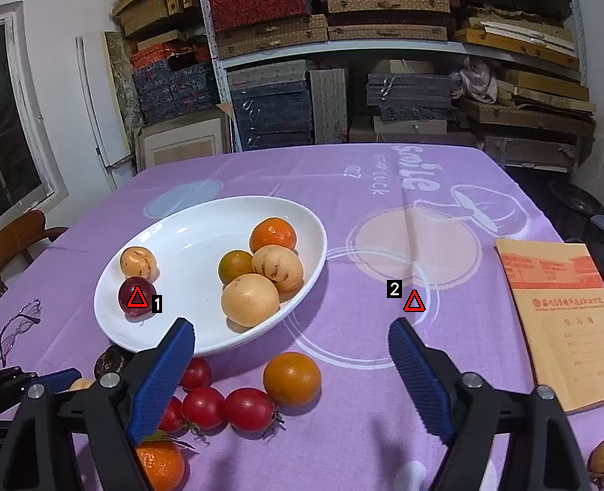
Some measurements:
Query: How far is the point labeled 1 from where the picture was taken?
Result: ~239mm.
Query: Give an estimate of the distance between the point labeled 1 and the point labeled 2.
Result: ~259mm.
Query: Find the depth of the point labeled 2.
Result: ~241mm.
